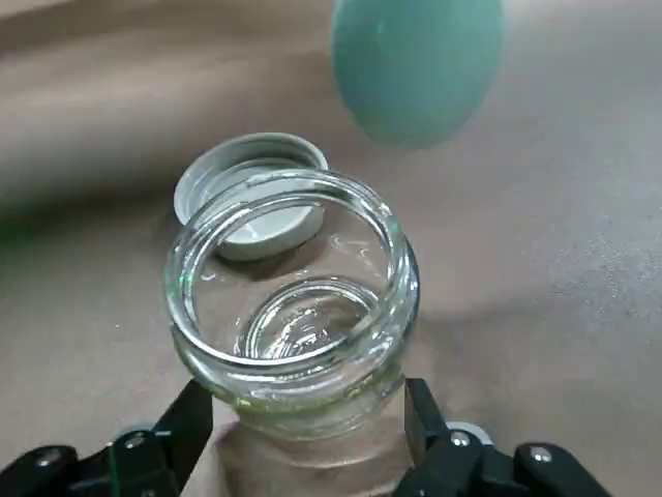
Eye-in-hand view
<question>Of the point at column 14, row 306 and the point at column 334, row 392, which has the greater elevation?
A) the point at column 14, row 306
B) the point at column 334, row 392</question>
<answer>B</answer>
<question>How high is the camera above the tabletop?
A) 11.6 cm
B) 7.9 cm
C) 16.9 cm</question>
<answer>C</answer>
